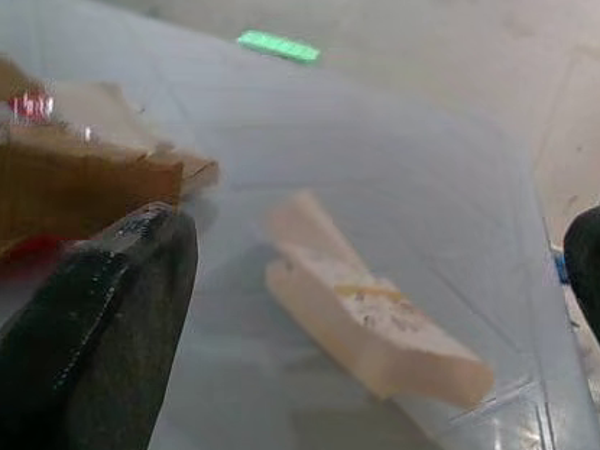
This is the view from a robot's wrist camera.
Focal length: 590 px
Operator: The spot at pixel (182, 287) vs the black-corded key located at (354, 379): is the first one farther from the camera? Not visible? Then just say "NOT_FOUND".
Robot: NOT_FOUND
Operator: The spot at pixel (353, 413) vs the spot at pixel (190, 158): is the first one nearer the camera?
Robot: yes
Operator: What's the camera's distance to the wrapper located at (363, 303)? Tell me briefly. Not visible? Then just say "NOT_FOUND".
Robot: 25.6 cm, roughly.
